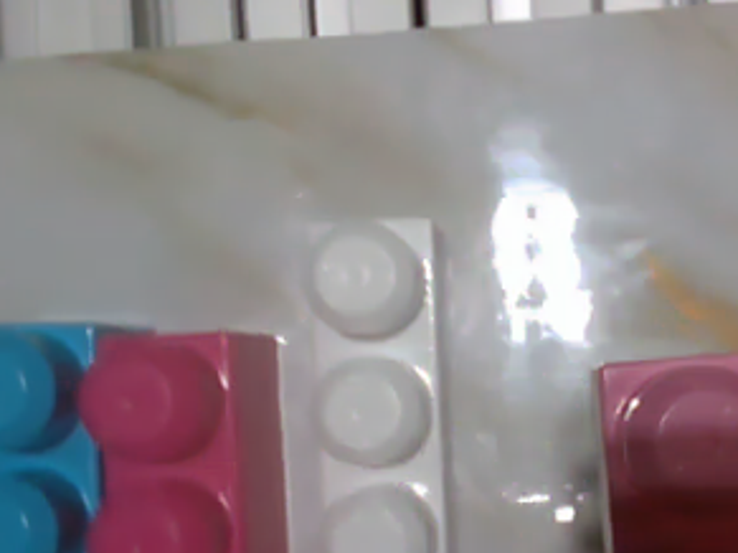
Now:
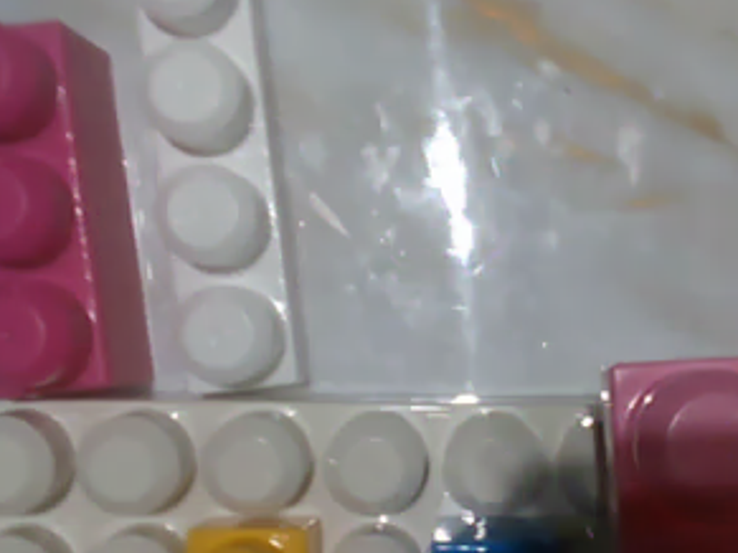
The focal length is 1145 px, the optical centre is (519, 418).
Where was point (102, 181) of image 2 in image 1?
[257, 487]
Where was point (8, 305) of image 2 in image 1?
out of view
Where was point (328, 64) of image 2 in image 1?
[508, 355]
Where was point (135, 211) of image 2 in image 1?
[287, 502]
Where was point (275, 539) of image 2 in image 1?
out of view
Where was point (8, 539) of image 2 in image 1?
out of view
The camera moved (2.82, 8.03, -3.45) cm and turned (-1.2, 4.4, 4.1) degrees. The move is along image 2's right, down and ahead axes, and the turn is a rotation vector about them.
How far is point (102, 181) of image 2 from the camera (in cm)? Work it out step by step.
In image 1: (257, 487)
Lens distortion: small
Without the rotation = (257, 487) rotated by (1.2, -4.4, -4.1) degrees = (168, 486)
Disparity in y = 486 − 181 = 305 px
Pixels from centre = 486 − 418 = 68 px
Depth = (focal length × move down − pixels from centre × move ahead) / disparity = (1145 × 8.03 − 68 × (-3.45)) / 305 = (9194.35 − (-234.6)) / 305 = 9428.95 / 305 = 30.9 cm
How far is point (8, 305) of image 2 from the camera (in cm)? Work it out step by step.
In image 1: out of view, so can't triangulate
Depth by eye ≈ 28.1 cm
